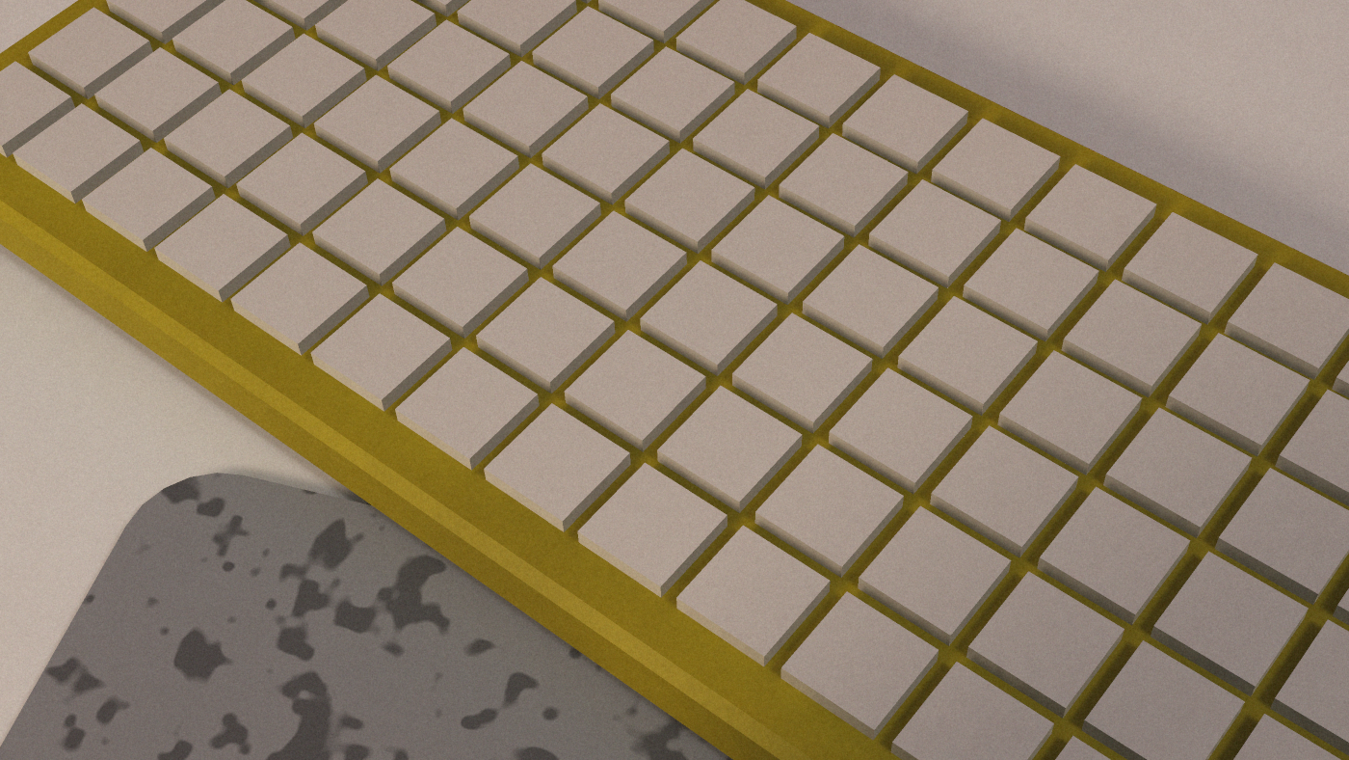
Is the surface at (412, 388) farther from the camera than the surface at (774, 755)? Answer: yes
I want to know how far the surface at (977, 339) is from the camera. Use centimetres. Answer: 30.1
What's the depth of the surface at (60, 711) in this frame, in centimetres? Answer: 28.3
